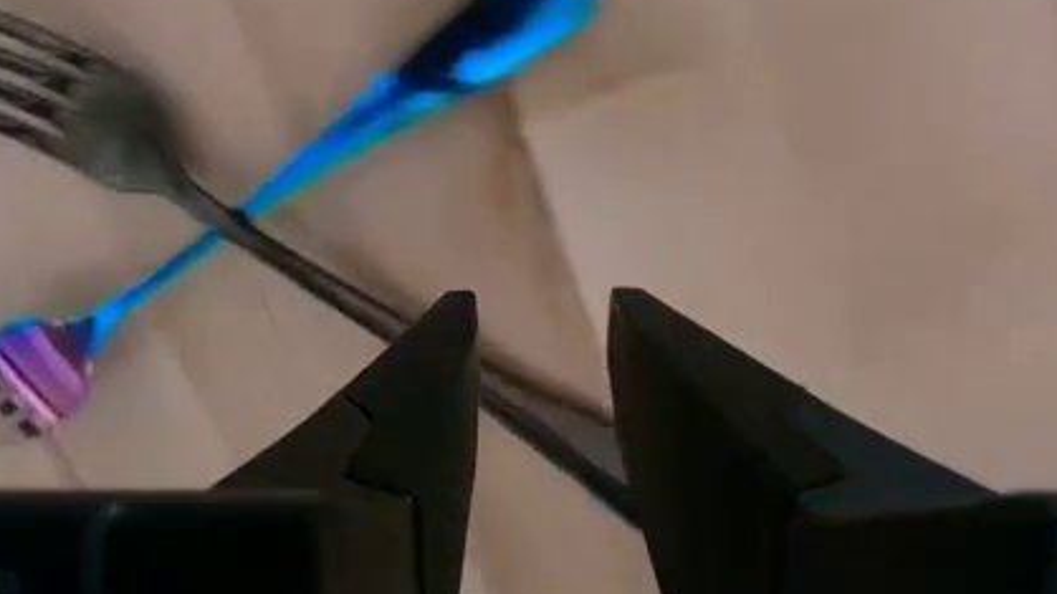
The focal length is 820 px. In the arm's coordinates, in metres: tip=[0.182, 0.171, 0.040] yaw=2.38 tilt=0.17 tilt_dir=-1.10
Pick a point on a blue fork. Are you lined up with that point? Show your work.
Blue fork: pixel (281, 175)
Going straight down, the gripper lands at: (572, 195)
Gap right in the picture ≈ -0.057 m
Gap up in the picture ≈ 0.002 m
Picture right, in the arm's axes = (cos(yaw), sin(yaw)) = (cos(2.38), sin(2.38)) = (-0.724, 0.690)
Picture up, in the arm's axes = (-sin(yaw), cos(yaw)) = (-0.690, -0.724)
Move = gap right × picture right + gap up × picture up = -0.057 × (-0.724, 0.690) + 0.002 × (-0.690, -0.724) = (0.040, -0.041) m
New position = tip + move = (0.182, 0.171) + (0.040, -0.041) = (0.222, 0.130) m
Length of the move = √(0.040² + (-0.041)²) = 0.057 m
Lined up (within 0.02 m)? 0.057 ≥ 0.02, so no
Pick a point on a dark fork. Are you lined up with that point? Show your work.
Dark fork: pixel (54, 99)
Going straight down, the gripper lands at: (572, 195)
Gap right in the picture ≈ -0.104 m
Gap up in the picture ≈ 0.017 m
Picture right, in the arm's axes = (cos(yaw), sin(yaw)) = (cos(2.38), sin(2.38)) = (-0.724, 0.690)
Picture up, in the arm's axes = (-sin(yaw), cos(yaw)) = (-0.690, -0.724)
Move = gap right × picture right + gap up × picture up = -0.104 × (-0.724, 0.690) + 0.017 × (-0.690, -0.724) = (0.064, -0.084) m
New position = tip + move = (0.182, 0.171) + (0.064, -0.084) = (0.246, 0.087) m
Length of the move = √(0.064² + (-0.084)²) = 0.106 m
Lined up (within 0.02 m)? 0.106 ≥ 0.02, so no
